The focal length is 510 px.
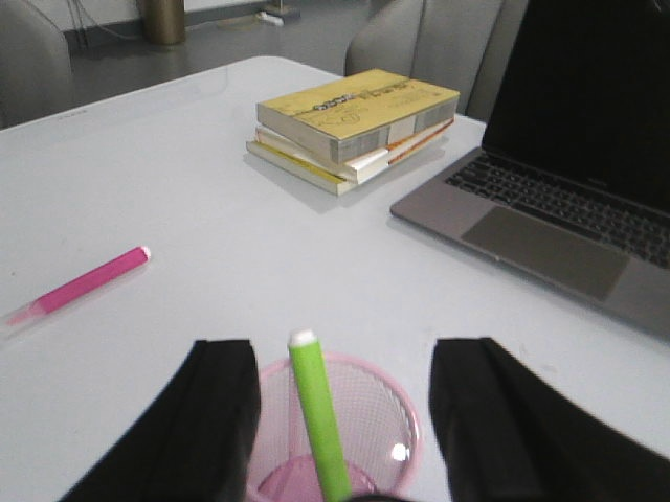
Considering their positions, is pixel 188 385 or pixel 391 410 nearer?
pixel 188 385

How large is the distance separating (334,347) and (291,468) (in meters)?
0.118

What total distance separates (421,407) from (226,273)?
0.203m

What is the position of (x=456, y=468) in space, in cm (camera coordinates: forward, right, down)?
(9.3, 2.2, 4.1)

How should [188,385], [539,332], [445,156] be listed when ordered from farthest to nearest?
[445,156]
[539,332]
[188,385]

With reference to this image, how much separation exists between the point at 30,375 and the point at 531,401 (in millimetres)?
374

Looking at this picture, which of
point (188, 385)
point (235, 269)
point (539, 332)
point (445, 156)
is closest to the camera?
point (188, 385)

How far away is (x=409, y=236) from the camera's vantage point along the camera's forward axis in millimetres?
510

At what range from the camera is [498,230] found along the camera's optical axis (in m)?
0.508

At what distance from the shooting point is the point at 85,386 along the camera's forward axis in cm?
35.7

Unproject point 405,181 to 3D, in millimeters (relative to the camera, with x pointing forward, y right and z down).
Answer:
(597, 86, -67)

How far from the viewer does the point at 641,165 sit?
563 mm

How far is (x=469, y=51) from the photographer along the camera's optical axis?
1009mm

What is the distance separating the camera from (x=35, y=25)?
3.087 ft

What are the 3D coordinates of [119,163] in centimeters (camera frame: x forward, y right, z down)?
(59.9, -24.5, -8.7)

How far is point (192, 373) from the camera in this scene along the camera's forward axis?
98mm

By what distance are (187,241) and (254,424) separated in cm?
40.2

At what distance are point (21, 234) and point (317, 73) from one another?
1.786 feet

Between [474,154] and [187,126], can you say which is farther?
[187,126]

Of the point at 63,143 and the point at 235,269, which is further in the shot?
the point at 63,143

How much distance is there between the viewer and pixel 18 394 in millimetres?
350

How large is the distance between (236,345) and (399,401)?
0.161 meters

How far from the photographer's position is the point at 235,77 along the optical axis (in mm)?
843
